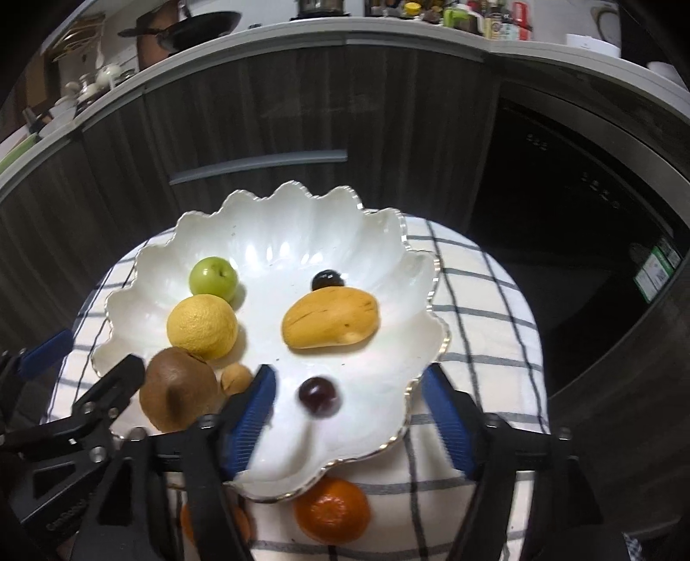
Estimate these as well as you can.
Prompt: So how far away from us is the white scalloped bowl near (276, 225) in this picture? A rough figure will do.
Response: 28 cm

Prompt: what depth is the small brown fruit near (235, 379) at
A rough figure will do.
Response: 17 cm

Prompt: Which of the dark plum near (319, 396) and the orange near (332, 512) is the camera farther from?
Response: the dark plum

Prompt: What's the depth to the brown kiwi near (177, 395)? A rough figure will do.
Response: 14 cm

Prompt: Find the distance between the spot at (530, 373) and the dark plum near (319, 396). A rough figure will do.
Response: 19 cm

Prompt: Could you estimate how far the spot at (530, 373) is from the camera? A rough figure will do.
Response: 19 cm

